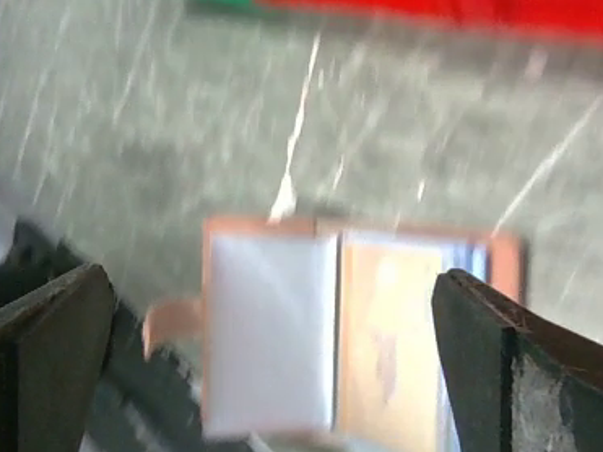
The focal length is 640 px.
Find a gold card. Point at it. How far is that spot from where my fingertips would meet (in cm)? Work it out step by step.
Where the fingertips would meet: pixel (283, 272), depth ≈ 14.9 cm
Gold card: pixel (387, 335), depth ≈ 26.7 cm
Ahead = object depth − fingertip depth = 26.7 − 14.9 = 11.8 cm
Right of the fingertips ≈ 4.1 cm
Down from the fingertips ≈ 4.0 cm
Distance = √(ahead² + right² + down²) = √(11.8² + 4.1² + 4.0²) = 13.1 cm
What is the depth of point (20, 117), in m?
0.623
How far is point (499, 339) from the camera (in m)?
0.098
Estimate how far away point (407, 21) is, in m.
0.276
